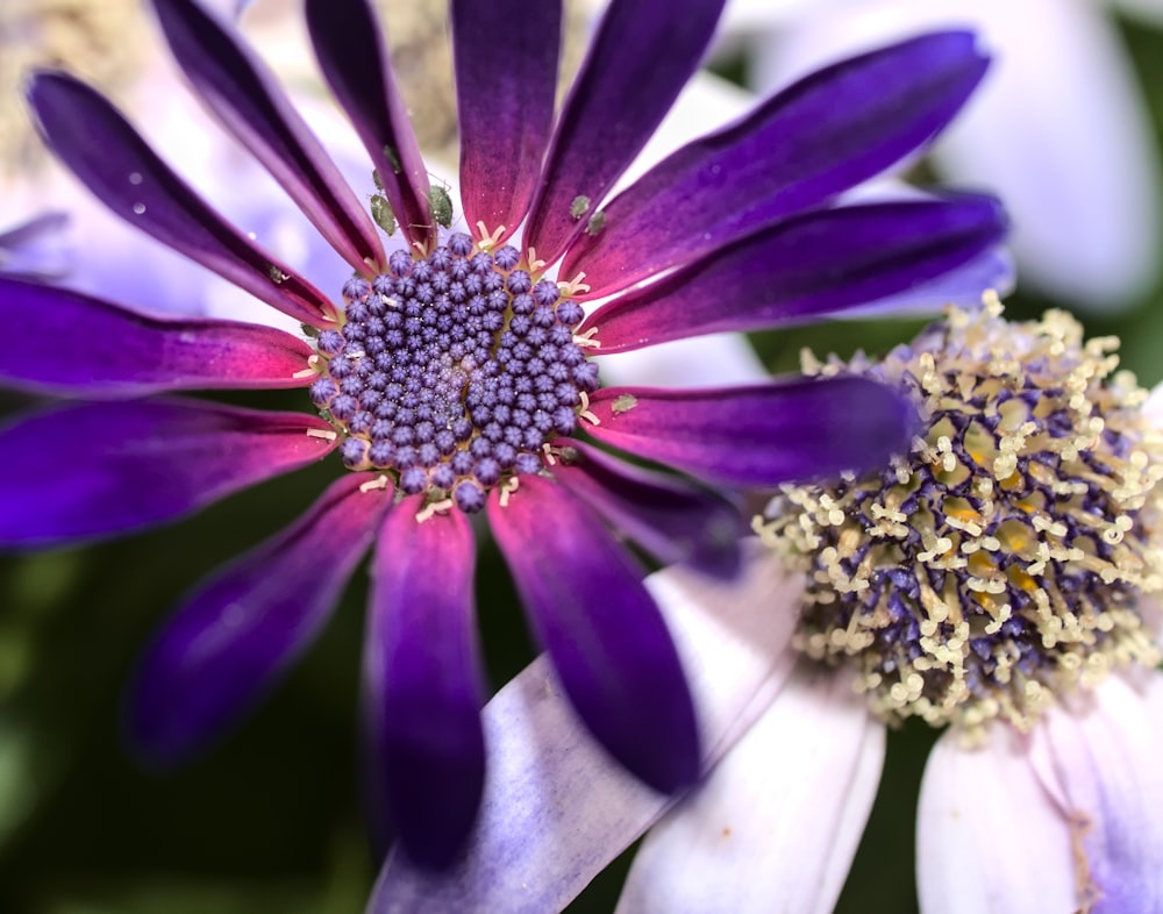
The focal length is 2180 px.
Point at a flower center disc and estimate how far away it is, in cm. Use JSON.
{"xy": [452, 371], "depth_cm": 9.9}
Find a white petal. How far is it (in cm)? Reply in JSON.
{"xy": [578, 779], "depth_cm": 9.7}
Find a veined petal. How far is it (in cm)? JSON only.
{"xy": [779, 157], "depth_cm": 9.5}
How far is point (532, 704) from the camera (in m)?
0.096
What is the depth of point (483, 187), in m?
0.100
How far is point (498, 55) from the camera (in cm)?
9.5
